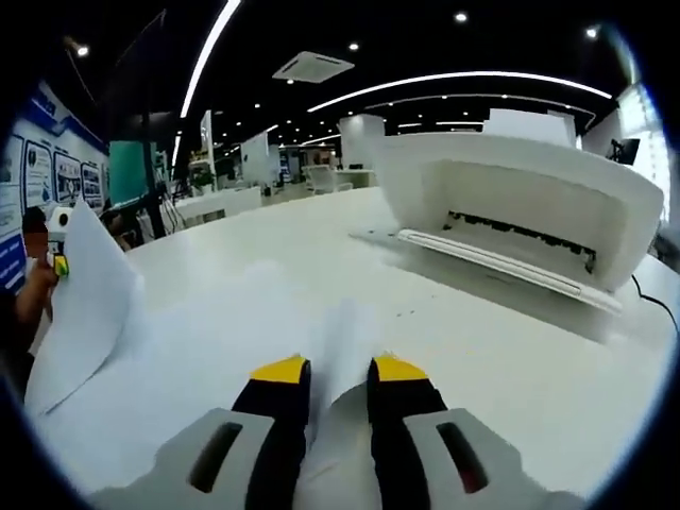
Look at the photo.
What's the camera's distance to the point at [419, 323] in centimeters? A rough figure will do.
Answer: Approx. 15 centimeters.
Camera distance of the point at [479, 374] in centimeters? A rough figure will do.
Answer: Approx. 10 centimeters.
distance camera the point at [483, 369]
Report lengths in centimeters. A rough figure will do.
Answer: Approx. 10 centimeters.
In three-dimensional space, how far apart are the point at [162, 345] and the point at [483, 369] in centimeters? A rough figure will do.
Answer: Approx. 24 centimeters.
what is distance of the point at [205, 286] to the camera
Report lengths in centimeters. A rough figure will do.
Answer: Approx. 23 centimeters.
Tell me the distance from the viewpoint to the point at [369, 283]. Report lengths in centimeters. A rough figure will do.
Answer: Approx. 21 centimeters.
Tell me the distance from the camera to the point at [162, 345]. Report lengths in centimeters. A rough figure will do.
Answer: Approx. 13 centimeters.
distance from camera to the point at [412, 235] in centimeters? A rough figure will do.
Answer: Approx. 24 centimeters.
